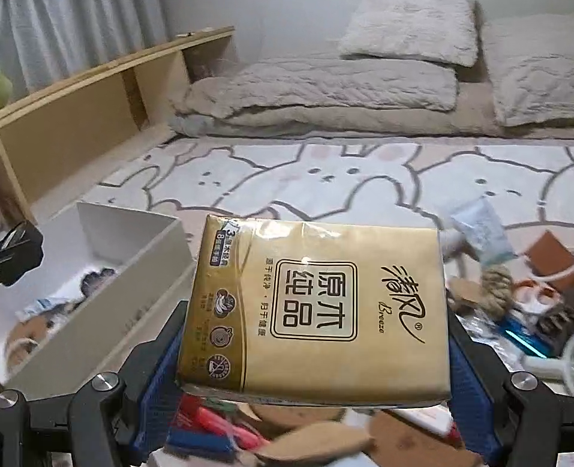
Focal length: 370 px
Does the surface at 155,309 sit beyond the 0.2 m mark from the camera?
yes
